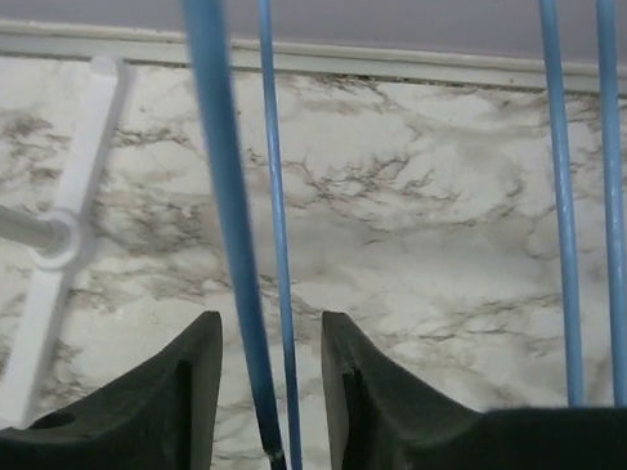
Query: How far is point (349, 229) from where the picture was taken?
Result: 46.3 cm
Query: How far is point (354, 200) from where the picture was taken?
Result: 46.8 cm
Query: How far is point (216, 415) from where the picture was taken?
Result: 43.7 cm
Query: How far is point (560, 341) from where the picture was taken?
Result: 43.3 cm
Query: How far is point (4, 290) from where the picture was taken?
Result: 47.1 cm
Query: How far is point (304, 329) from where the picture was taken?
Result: 44.7 cm
